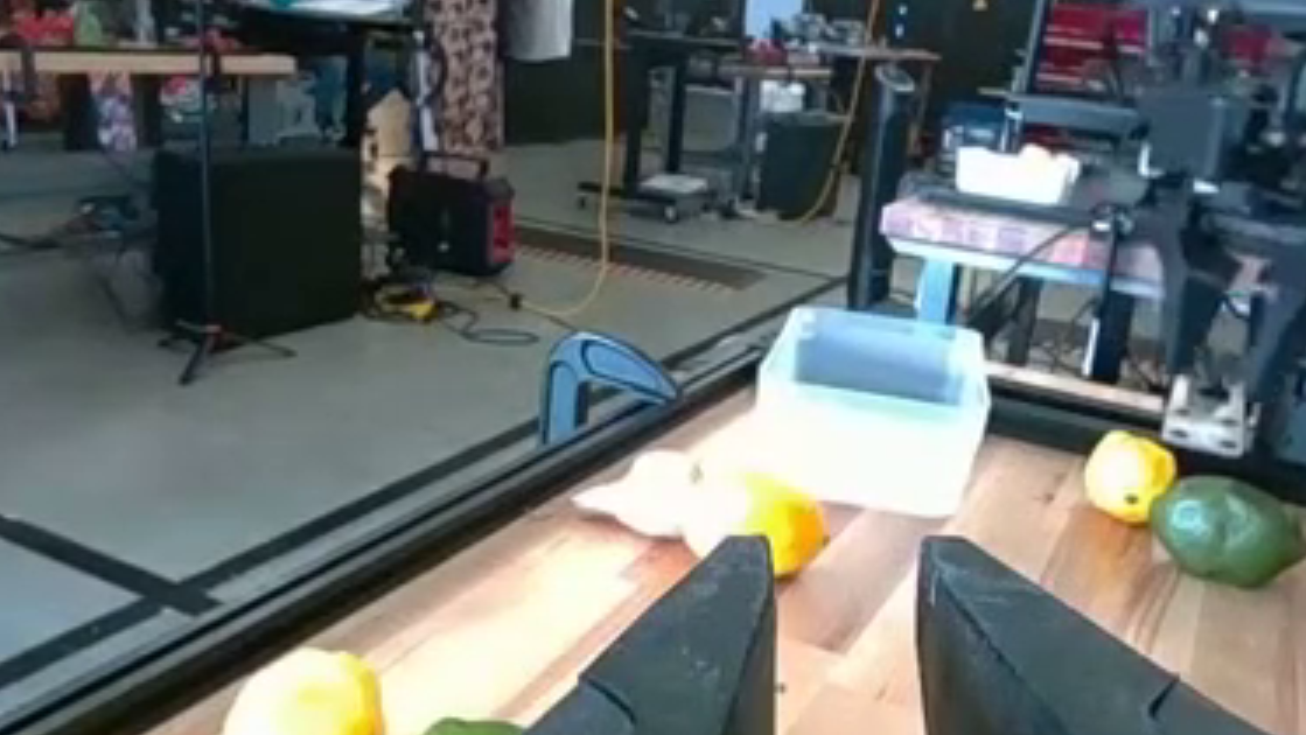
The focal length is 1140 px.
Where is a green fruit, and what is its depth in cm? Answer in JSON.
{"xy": [1230, 540], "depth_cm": 56.5}
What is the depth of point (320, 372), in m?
3.396
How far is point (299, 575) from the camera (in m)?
0.459
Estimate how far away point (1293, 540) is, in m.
0.562
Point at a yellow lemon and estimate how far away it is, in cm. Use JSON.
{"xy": [1132, 463], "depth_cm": 63.1}
